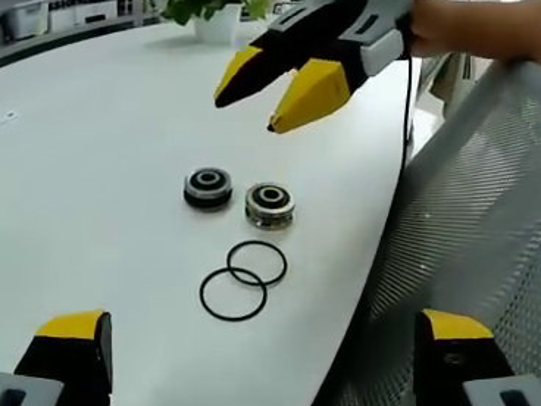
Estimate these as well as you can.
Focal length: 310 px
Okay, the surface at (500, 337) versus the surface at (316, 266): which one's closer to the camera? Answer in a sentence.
In this photo, of the surface at (500, 337) and the surface at (316, 266), the one closer to the camera is the surface at (500, 337).
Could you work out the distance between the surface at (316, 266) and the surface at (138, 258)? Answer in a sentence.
The segment joining the surface at (316, 266) and the surface at (138, 258) has a length of 133 millimeters.
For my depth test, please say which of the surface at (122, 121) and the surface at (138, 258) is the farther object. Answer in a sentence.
Comparing how far the surface at (122, 121) and the surface at (138, 258) are from the camera, the farther is the surface at (122, 121).
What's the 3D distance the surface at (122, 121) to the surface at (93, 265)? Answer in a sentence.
A straight line from the surface at (122, 121) to the surface at (93, 265) would be 253 millimeters long.
